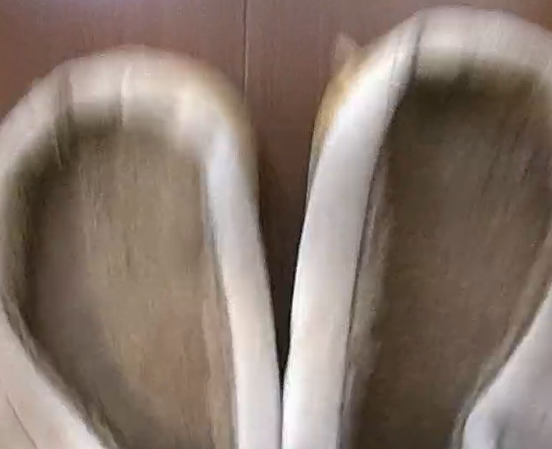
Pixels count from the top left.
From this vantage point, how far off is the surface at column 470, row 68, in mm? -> approximately 149mm
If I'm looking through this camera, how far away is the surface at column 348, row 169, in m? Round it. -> approximately 0.14m
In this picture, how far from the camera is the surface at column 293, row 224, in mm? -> approximately 194mm
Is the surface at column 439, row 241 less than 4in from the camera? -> no
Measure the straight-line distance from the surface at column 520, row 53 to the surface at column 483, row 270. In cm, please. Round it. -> approximately 6cm
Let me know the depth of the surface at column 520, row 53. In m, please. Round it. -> approximately 0.15m
